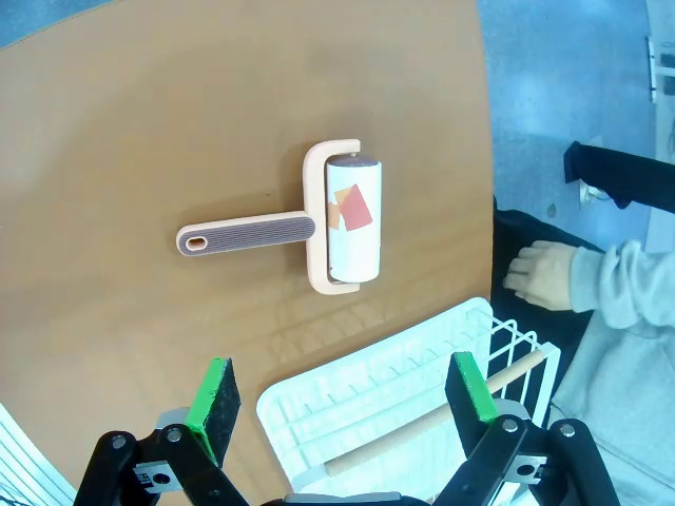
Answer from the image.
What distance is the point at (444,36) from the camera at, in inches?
12.7
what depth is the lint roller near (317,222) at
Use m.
0.309
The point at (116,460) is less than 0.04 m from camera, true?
No
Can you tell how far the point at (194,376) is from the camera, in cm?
34.0
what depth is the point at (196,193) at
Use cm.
28.7
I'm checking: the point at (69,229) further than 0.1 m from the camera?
Yes
